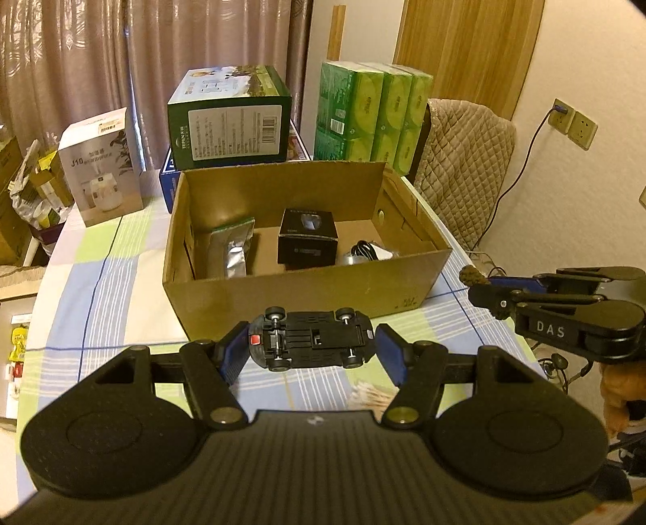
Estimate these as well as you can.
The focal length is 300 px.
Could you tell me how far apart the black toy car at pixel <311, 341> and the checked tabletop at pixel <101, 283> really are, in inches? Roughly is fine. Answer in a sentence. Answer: The straight-line distance between the black toy car at pixel <311, 341> and the checked tabletop at pixel <101, 283> is 17 inches.
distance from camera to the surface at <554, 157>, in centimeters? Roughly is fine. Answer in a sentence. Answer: The distance from the camera to the surface at <554, 157> is 66 centimeters.
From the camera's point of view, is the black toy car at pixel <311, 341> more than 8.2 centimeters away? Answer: Yep
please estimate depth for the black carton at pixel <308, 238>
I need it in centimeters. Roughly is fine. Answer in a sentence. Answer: Looking through the camera, the black carton at pixel <308, 238> is about 39 centimeters away.
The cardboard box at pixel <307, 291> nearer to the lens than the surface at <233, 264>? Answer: Yep
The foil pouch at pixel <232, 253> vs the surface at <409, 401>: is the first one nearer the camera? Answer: Nope
